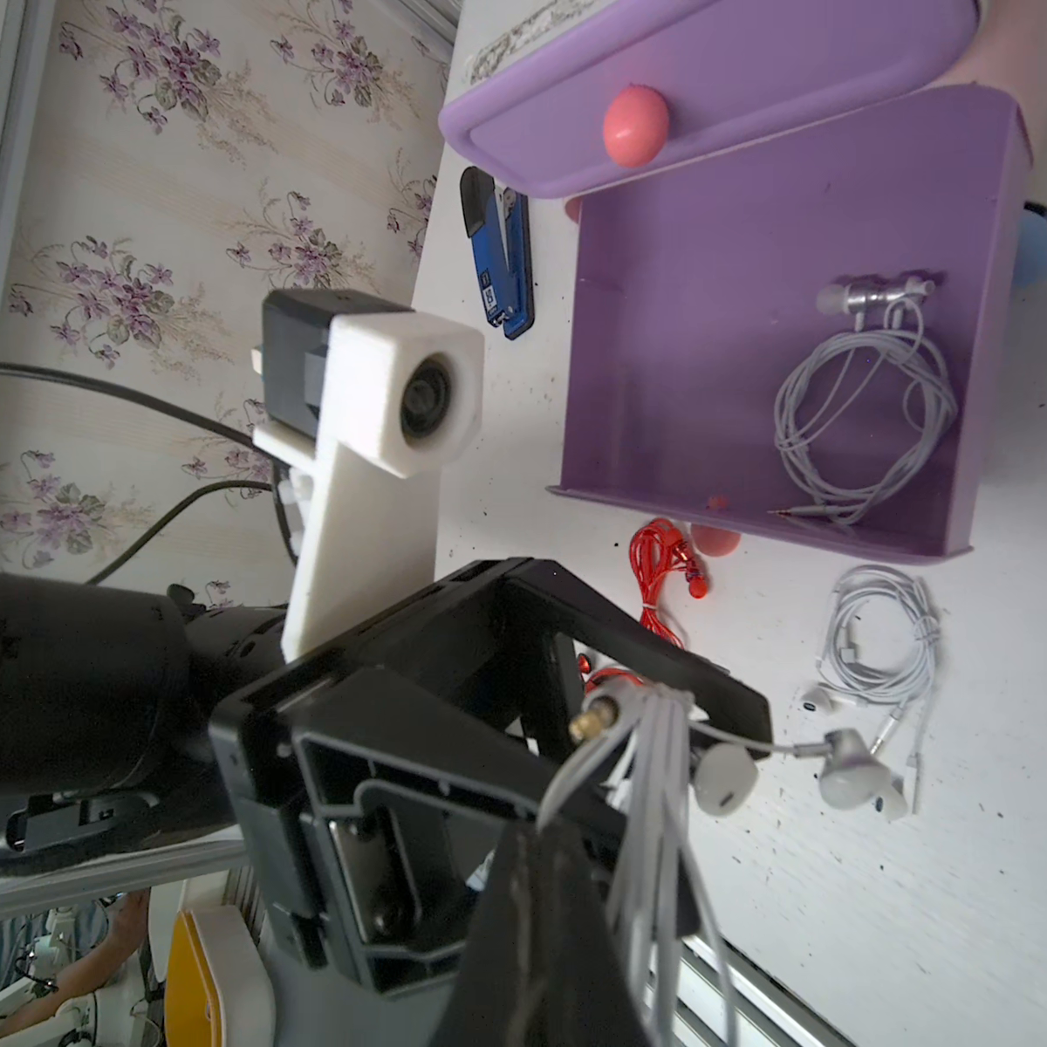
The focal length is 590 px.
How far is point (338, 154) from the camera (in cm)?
70.5
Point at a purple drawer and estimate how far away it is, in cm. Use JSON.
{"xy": [715, 245], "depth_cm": 30.9}
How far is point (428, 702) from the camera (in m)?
0.130
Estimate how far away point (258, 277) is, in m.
0.678
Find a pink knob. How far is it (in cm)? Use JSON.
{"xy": [634, 125], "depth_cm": 20.6}
